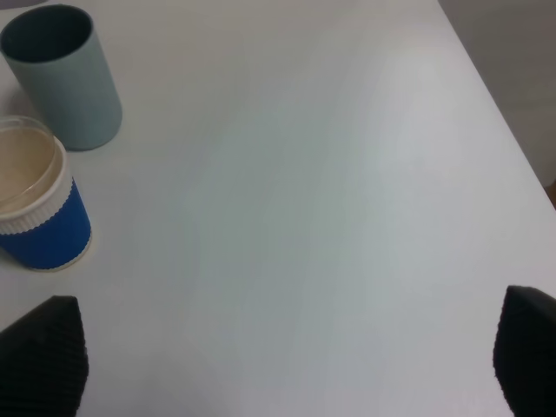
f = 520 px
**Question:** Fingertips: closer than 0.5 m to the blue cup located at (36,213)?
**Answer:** yes

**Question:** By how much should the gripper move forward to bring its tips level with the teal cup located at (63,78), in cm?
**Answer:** 29.8

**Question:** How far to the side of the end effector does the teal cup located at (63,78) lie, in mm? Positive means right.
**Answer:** -160

